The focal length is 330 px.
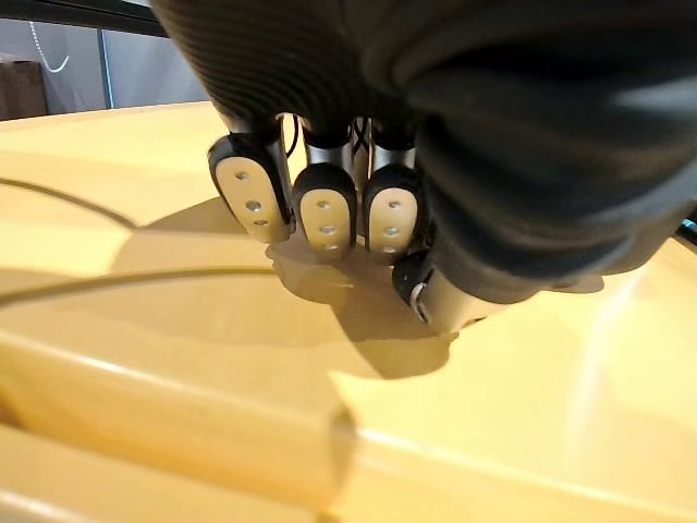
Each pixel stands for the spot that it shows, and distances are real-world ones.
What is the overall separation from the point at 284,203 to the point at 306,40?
5.5 centimetres

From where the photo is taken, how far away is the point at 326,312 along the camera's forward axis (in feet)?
0.377

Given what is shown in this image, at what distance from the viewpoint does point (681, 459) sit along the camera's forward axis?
87 millimetres

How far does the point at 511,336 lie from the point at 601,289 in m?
0.091

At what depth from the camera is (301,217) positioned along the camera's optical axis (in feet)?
0.339

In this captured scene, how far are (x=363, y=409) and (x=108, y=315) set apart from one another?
0.078m

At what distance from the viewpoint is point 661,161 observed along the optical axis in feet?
0.138

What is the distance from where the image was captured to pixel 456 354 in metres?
0.107

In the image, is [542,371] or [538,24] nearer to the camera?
[538,24]

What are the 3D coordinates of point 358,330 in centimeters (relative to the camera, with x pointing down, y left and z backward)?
(2.0, -0.1, -11.0)

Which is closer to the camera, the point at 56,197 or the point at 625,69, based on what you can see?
the point at 625,69

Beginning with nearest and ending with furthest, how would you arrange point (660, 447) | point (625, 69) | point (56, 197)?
point (625, 69) < point (660, 447) < point (56, 197)

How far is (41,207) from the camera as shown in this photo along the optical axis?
132 millimetres

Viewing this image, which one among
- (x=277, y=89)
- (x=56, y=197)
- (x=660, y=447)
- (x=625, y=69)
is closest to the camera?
(x=625, y=69)

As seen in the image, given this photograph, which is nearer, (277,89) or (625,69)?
(625,69)

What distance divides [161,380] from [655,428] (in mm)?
135

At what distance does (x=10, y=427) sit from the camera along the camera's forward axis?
0.293 feet

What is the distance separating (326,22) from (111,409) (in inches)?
3.90

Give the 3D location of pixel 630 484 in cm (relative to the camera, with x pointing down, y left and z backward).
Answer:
(5.1, -6.5, -7.7)

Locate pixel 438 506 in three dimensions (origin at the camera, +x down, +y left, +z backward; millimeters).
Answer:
(54, -18, -75)

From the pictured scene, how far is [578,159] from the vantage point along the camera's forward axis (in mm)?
43

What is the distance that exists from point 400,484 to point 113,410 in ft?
0.241

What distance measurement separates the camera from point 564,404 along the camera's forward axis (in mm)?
92
